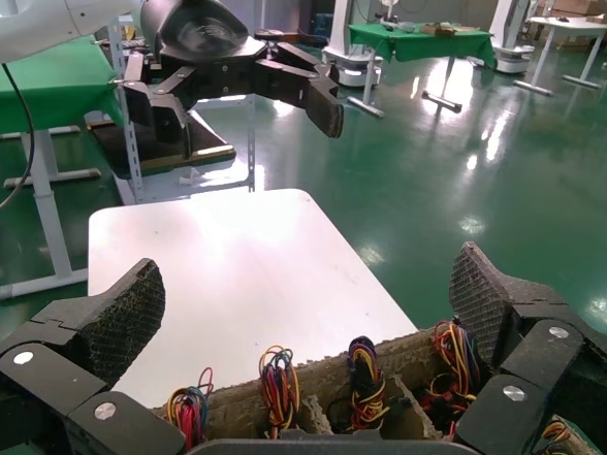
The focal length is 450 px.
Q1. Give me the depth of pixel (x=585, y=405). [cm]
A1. 9.7 cm or so.

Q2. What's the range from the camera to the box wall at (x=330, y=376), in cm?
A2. It's about 31.9 cm away.

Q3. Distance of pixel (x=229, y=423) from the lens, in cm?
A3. I'd estimate 29.9 cm.

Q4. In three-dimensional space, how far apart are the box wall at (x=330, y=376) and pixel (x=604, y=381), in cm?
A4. Somewhere around 24.1 cm.

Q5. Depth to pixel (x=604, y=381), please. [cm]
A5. That's 9.4 cm.

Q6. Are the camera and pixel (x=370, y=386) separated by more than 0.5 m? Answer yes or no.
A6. no

